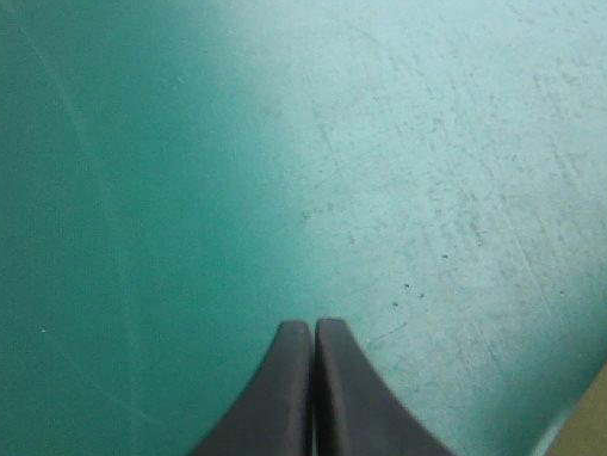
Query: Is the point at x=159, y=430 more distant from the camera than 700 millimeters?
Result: No
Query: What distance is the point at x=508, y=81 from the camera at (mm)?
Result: The point at x=508, y=81 sits about 387 millimeters away.
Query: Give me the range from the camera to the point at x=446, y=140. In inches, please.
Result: Roughly 14.8 inches from the viewpoint.
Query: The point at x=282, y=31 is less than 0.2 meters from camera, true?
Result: No
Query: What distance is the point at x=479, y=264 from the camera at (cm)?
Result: Roughly 35.1 centimeters from the viewpoint.
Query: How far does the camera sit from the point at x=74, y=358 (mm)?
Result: Estimated at 347 millimeters.
